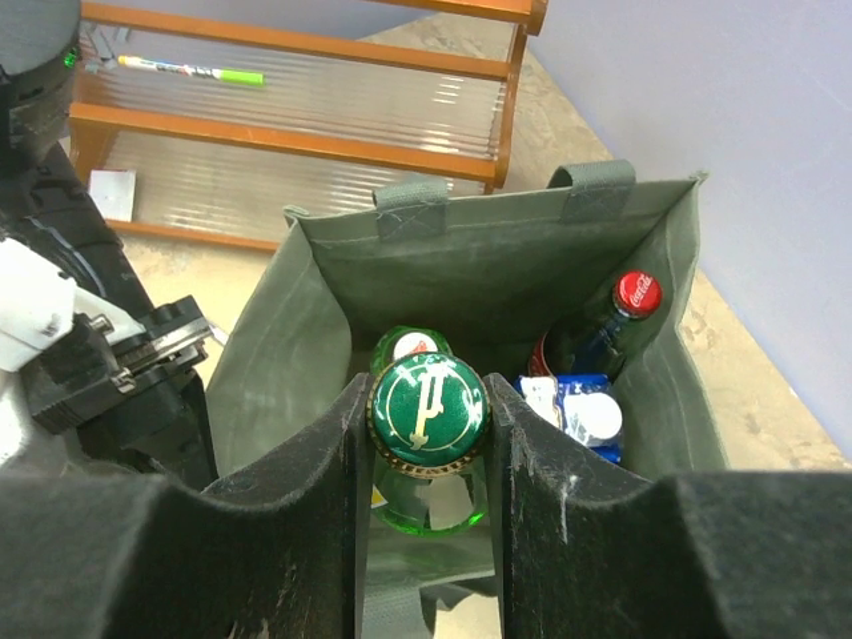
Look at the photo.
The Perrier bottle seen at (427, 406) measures two centimetres across.
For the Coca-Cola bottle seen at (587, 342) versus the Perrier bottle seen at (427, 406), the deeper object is the Coca-Cola bottle.
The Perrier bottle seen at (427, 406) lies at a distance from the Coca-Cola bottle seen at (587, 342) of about thirty centimetres.
